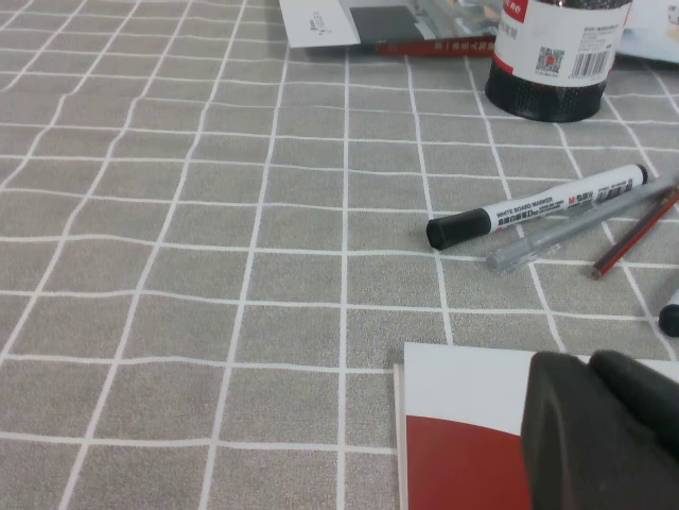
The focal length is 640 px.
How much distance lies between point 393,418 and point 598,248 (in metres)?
0.16

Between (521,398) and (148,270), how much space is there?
0.18 meters

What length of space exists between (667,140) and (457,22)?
0.630 ft

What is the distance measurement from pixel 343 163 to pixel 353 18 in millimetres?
194

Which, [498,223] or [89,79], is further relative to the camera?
[89,79]

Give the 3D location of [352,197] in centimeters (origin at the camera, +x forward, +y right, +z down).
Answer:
(37.2, 1.2, -3.9)

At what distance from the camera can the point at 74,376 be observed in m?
0.27

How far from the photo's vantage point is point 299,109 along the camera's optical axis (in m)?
0.45

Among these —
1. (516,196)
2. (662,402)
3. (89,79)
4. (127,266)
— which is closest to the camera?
(662,402)

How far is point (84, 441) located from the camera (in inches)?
9.71

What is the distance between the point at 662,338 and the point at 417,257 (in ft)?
0.39

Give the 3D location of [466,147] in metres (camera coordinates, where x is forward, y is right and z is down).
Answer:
(0.420, 0.087, -0.076)

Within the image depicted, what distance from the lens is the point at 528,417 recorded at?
116mm

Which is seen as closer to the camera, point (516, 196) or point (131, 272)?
point (131, 272)

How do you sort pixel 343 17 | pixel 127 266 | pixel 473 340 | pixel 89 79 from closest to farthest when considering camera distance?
pixel 473 340 → pixel 127 266 → pixel 89 79 → pixel 343 17

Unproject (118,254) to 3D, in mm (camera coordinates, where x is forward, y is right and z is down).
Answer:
(328, -109, -5)

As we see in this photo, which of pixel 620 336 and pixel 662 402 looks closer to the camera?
pixel 662 402

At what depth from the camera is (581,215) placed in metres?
0.35

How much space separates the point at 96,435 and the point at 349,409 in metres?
0.10

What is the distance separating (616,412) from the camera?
0.09m

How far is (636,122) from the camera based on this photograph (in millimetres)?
450

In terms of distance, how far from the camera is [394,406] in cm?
26.1

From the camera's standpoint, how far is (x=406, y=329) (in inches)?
11.56
